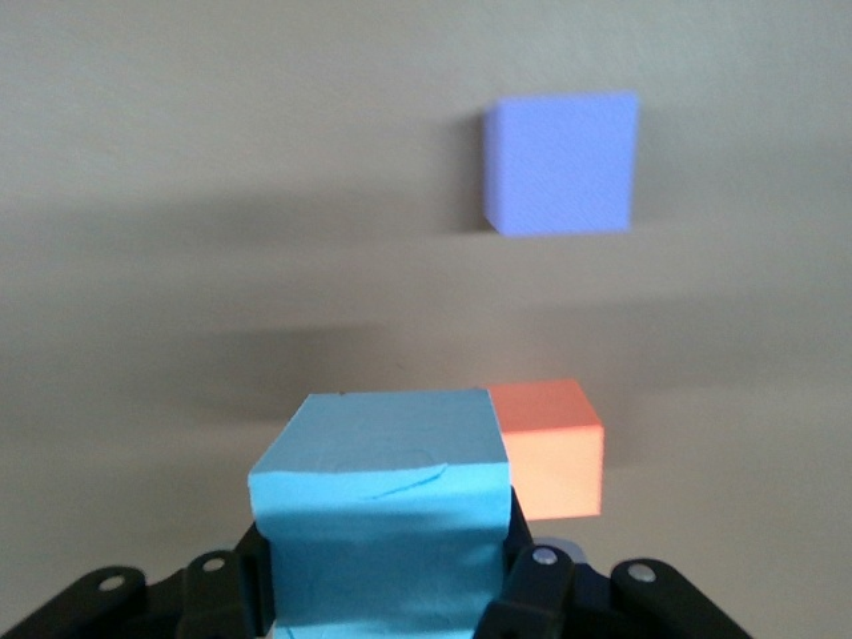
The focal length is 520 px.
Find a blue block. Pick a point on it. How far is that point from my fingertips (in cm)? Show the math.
Where the fingertips would meet: pixel (395, 509), depth: about 16.4 cm
Blue block: pixel (561, 152), depth: about 22.4 cm
Forward = object depth - fingertip depth = 22.4 - 16.4 = 6.0 cm
Right of the fingertips: about 6.8 cm
Down from the fingertips: about -13.3 cm
Total distance = sqrt(forward^2 + right^2 + down^2) = sqrt(6.0^2 + 6.8^2 + (-13.3)^2) = 16.1 cm
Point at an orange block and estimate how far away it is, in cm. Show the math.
Pixel: (551, 429)
Edges: (538, 382), (573, 516)
Apparent size = sqrt((573 - 538)^2 + (516 - 382)^2) = 138 px
Actual size: about 8.3 cm
Depth = focal length * actual size / apparent size = 520 * 8.3 / 138 = 31.3 cm
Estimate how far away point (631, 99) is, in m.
0.216
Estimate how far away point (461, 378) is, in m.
0.330
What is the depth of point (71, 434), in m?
0.343
